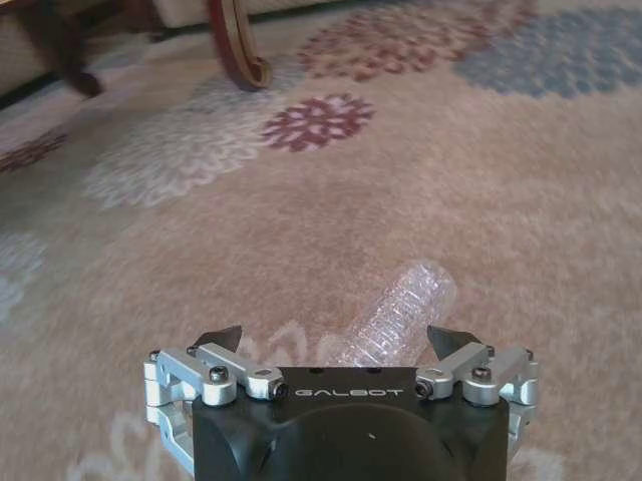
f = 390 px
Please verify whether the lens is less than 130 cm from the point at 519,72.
Yes.
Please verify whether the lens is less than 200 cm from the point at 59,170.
Yes.
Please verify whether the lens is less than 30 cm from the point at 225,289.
No.
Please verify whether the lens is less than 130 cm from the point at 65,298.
Yes.
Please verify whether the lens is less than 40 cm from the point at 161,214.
No.
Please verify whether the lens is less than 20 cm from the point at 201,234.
No.
